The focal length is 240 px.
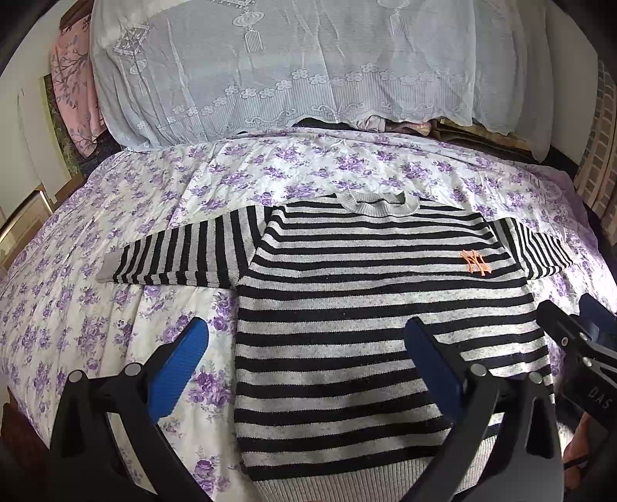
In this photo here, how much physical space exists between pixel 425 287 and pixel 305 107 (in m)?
0.667

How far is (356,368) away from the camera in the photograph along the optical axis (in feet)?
0.669

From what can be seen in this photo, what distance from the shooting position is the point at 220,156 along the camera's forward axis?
1.887ft

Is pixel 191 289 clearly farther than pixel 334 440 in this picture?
Yes

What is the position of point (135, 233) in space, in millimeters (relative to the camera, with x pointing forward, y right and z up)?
(377, -334, 37)

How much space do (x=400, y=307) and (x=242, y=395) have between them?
0.190 metres

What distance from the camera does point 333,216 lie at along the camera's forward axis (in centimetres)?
38.5

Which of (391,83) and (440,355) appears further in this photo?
(391,83)

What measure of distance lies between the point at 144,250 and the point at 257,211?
0.208 meters

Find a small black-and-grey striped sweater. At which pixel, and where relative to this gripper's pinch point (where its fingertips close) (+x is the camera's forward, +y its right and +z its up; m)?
[366, 309], offset (0.118, 0.067, -0.028)

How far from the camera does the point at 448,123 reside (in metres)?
0.576

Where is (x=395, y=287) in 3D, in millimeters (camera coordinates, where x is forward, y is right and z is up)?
(261, 106, -40)

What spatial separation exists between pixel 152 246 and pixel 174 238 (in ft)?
0.141

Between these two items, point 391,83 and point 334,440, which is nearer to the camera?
point 334,440

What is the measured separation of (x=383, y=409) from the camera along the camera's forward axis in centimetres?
17.1

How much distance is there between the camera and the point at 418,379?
0.183 m

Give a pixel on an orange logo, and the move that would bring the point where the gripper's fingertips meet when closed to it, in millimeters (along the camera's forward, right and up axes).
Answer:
(475,263), offset (156, 255, 18)

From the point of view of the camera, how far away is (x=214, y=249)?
0.318 metres

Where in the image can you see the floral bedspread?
[96,294]

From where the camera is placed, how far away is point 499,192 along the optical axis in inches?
17.30
